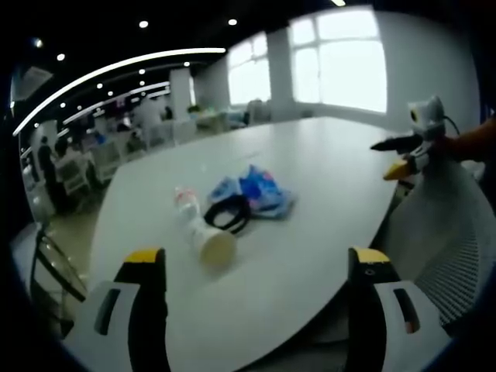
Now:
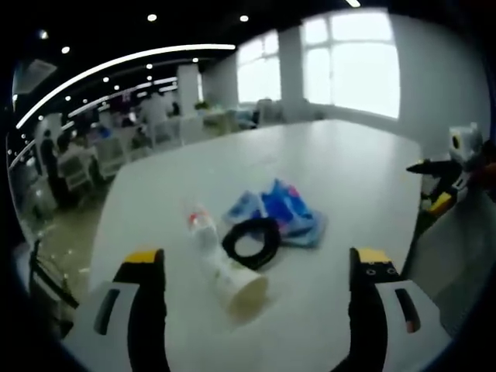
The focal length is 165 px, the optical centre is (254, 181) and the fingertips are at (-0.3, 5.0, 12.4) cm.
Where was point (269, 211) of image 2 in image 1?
[243, 190]
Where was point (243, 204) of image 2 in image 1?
[223, 187]
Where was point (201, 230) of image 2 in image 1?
[187, 208]
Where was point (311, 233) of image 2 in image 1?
[279, 207]
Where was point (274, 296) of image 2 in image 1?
[243, 258]
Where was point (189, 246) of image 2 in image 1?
[177, 225]
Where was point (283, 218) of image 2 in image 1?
[254, 196]
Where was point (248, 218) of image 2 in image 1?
[226, 197]
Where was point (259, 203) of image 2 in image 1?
[236, 186]
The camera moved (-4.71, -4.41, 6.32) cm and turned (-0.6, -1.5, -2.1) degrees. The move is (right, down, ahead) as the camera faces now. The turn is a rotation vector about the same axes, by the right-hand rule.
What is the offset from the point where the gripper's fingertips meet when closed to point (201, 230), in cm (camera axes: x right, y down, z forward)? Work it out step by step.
Match in image 1: (187, 208)
Lens distortion: too large to triangulate
Depth by eye ~ 28.2 cm
Right of the camera ~ -9.7 cm
Down from the camera ~ 9.0 cm
Offset = (right, down, depth) - fingertips = (-9.7, 9.0, 28.2) - (-0.3, 5.0, 12.4) = (-9.4, 4.0, 15.8) cm
Between the fingers? no
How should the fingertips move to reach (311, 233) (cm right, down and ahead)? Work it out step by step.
Match in image 1: (279, 207)
Lens distortion: too large to triangulate
Depth by eye ~ 29.7 cm
Right of the camera ~ 11.2 cm
Down from the camera ~ 10.2 cm
Offset = (right, down, depth) - fingertips = (11.2, 10.2, 29.7) - (-0.3, 5.0, 12.4) = (11.5, 5.2, 17.3) cm
Between the fingers? no
